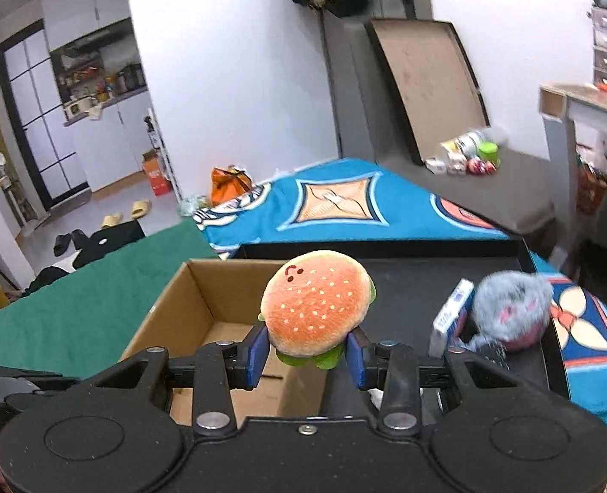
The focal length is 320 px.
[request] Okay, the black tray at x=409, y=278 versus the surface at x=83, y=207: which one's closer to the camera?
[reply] the black tray at x=409, y=278
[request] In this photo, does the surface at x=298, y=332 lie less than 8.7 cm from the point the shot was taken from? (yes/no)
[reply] no
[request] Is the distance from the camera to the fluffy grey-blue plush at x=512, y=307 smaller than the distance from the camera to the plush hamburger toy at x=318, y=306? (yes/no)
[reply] no
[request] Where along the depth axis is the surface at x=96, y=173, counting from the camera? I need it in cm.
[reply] 225.5 cm
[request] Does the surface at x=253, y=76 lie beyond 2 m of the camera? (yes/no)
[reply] no
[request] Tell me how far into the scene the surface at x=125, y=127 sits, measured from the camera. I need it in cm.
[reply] 218.1 cm
